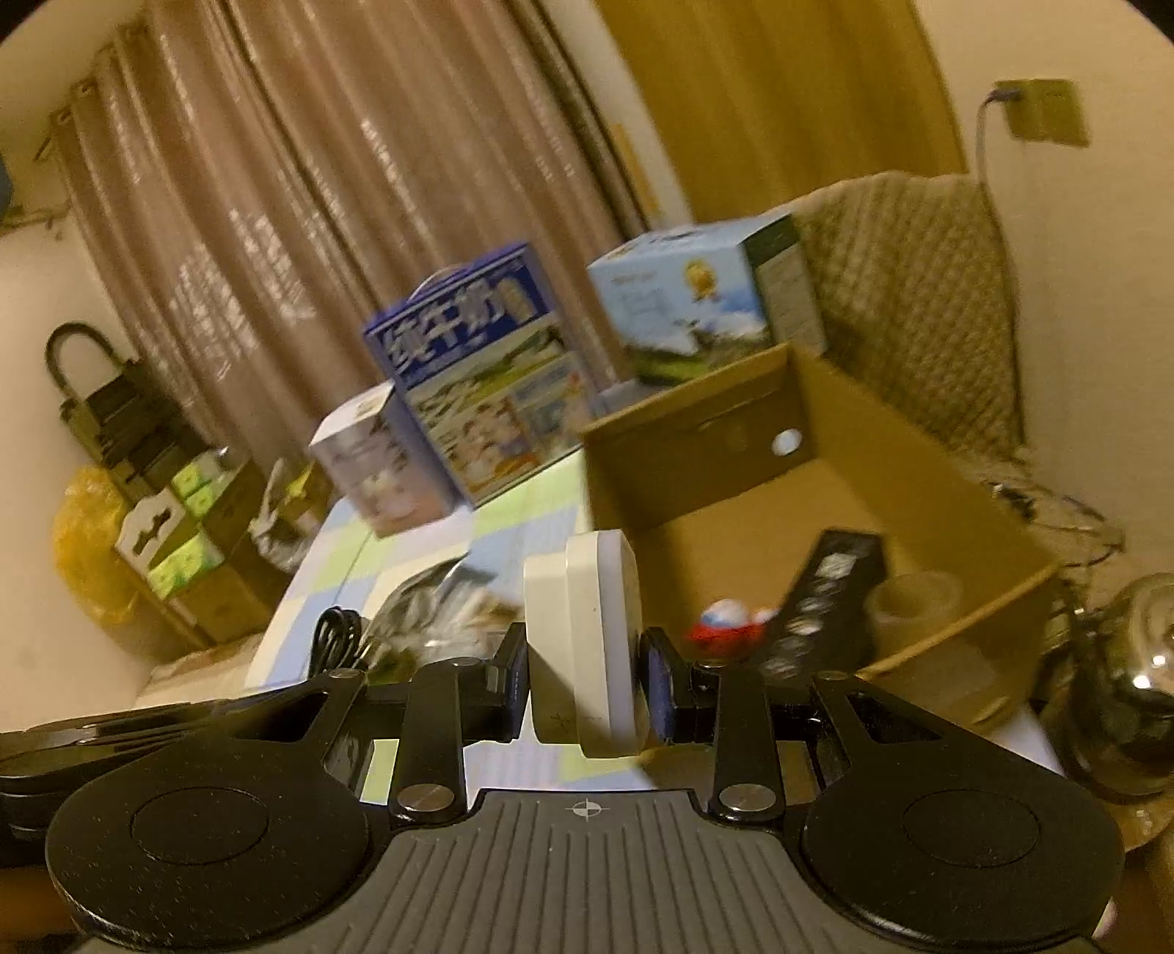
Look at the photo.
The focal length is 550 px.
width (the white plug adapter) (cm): 2.5
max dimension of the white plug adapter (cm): 5.5
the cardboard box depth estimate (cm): 46.5
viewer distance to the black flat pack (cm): 28.8
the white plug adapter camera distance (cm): 12.7
